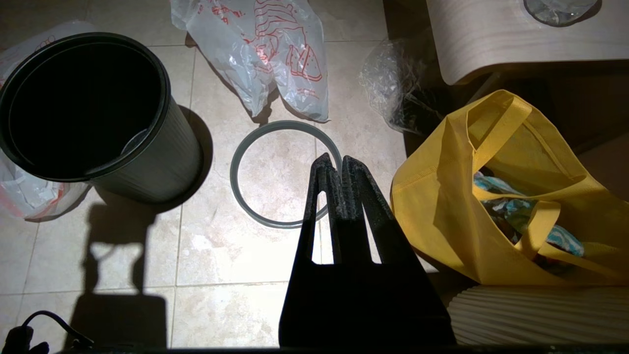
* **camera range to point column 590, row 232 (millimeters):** 485
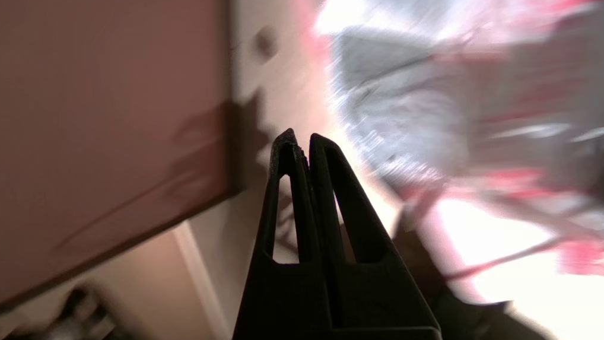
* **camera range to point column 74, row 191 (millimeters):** 645
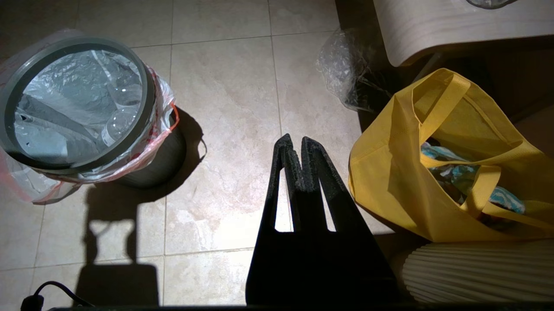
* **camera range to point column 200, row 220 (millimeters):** 688
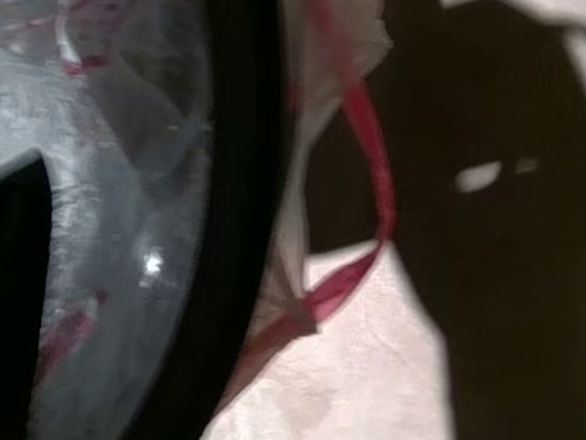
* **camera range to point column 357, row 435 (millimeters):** 477
